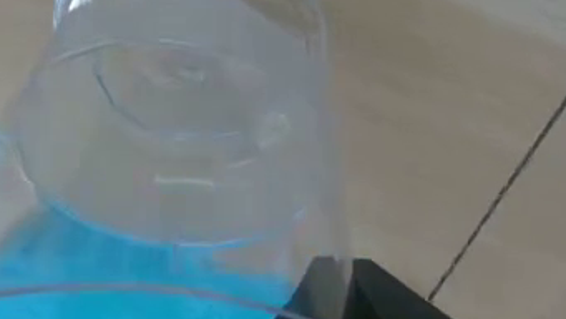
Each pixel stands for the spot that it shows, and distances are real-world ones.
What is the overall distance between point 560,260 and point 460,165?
9.5 cm

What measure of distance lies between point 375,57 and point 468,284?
0.464ft

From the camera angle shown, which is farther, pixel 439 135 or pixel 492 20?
pixel 439 135

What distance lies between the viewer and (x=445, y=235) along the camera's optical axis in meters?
0.220

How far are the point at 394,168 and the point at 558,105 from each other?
0.062m

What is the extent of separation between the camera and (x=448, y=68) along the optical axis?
0.176 meters

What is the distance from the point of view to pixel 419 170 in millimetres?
199

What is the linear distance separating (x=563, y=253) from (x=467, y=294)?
0.160 ft

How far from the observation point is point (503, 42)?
172 millimetres

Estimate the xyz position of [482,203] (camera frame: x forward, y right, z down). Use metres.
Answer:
(0.212, 0.079, 0.018)

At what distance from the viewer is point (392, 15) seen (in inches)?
6.51

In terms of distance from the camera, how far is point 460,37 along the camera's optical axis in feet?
0.557

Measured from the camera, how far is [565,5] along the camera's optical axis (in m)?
0.168

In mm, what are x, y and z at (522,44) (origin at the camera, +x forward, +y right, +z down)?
(173, 76, -37)

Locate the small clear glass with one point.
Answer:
[160, 235]

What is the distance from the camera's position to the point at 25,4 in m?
0.153

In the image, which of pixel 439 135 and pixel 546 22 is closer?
pixel 546 22
